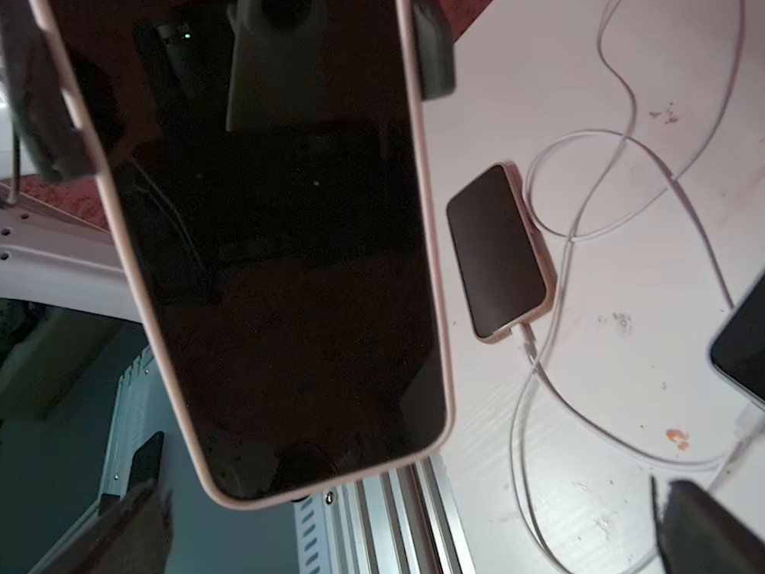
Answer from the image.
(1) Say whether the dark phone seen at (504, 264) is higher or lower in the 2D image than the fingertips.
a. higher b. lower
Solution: a. higher
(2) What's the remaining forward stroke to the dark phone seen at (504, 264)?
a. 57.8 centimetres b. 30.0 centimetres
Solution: b. 30.0 centimetres
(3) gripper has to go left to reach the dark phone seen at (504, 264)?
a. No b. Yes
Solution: a. No
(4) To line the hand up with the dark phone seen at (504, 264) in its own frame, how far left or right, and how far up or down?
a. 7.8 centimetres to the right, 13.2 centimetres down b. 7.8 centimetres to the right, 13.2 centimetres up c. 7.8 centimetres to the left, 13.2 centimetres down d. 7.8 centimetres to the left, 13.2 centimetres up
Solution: a. 7.8 centimetres to the right, 13.2 centimetres down
